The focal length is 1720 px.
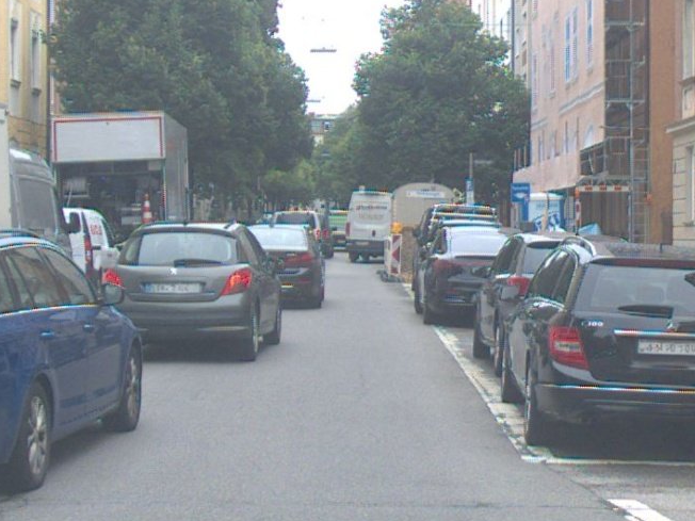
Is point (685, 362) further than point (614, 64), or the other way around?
point (614, 64)

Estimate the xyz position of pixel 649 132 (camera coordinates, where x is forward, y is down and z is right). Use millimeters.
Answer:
(47075, -3369, 8362)

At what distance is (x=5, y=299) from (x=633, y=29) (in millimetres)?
38223

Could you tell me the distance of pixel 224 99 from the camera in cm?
5711

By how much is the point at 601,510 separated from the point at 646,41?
39.3 m

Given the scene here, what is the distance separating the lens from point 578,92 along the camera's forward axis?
5161 centimetres

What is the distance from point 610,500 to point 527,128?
65677mm

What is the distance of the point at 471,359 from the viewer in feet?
64.6

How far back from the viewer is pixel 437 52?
73.0m

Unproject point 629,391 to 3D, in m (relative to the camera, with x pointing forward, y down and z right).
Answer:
(11.48, 0.84, 1.89)

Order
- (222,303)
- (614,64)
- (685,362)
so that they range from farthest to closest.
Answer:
(614,64), (222,303), (685,362)

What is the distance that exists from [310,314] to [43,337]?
60.3 feet

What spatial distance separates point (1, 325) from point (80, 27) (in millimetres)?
49297

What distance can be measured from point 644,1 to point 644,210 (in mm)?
5641

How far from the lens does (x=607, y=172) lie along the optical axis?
4723 cm

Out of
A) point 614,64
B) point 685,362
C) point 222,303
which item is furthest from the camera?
point 614,64

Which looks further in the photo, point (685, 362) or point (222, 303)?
point (222, 303)

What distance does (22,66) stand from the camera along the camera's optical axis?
58012 mm

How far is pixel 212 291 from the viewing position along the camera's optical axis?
18.4 metres

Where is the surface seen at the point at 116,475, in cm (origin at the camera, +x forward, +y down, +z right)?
(1065, 125, -141)

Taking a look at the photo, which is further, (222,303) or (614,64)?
(614,64)

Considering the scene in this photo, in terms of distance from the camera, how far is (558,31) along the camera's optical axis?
56.8 metres

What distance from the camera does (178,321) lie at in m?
18.3
